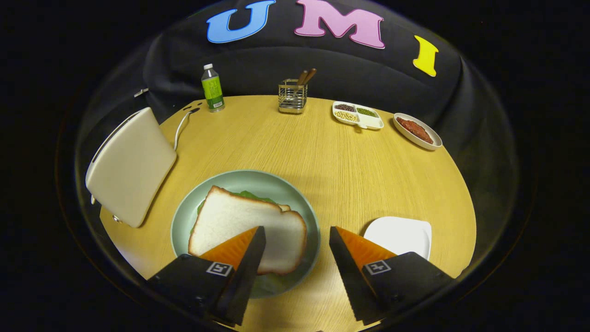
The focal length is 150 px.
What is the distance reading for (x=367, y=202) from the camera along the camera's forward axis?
227mm

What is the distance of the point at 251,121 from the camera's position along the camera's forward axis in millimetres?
391

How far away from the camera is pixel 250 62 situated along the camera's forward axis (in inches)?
17.17

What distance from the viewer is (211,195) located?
0.620 feet

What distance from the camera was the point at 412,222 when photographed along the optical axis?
0.18 m

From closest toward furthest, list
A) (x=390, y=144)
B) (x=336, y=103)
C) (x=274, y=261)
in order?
1. (x=274, y=261)
2. (x=390, y=144)
3. (x=336, y=103)

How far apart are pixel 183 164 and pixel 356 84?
652 millimetres

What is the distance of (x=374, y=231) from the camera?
7.31 inches

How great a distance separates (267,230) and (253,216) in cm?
2.7

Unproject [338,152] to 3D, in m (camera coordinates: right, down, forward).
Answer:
(0.084, -0.047, 0.308)

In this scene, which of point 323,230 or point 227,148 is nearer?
point 323,230

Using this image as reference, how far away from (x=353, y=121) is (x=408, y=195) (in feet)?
0.86

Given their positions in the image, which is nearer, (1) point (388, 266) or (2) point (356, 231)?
(1) point (388, 266)

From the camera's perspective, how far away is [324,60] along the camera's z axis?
1.344ft

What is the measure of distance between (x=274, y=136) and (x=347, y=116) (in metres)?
0.22

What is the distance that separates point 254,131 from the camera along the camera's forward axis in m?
0.35

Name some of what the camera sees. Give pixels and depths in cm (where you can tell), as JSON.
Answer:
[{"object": "pale green plate", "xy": [276, 184], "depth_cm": 22.2}, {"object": "cream toaster", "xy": [129, 166]}, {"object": "white tray", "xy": [401, 235], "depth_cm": 17.5}, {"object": "green-labelled bottle", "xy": [212, 87], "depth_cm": 37.7}, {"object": "wire holder", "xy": [292, 97]}, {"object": "white cable", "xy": [177, 136]}]

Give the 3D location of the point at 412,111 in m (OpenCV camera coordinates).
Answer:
(0.537, -0.328, 0.505)
